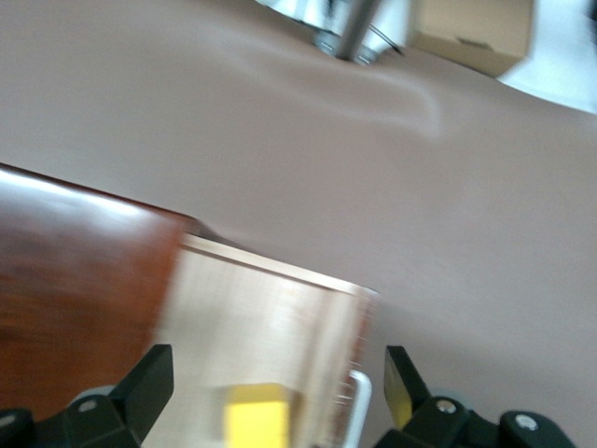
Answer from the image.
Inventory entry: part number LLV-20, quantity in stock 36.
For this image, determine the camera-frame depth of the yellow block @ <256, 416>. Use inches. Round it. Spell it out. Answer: Twelve inches.
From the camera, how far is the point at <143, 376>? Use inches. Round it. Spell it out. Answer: Five inches.
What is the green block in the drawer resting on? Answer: The block is yellow; it's on the drawer's floor.
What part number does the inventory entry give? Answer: LLV-20
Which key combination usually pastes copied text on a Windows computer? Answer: Ctrl+V
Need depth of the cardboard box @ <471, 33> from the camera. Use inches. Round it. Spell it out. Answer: Twenty-one inches.
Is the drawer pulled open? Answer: Yes, the drawer is open.
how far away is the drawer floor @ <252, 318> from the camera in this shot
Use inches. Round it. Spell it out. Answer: Fourteen inches.
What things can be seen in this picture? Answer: A wooden cabinet, open drawer with a handle, yellow block, cardboard box, metal pole and black gripper fingers.
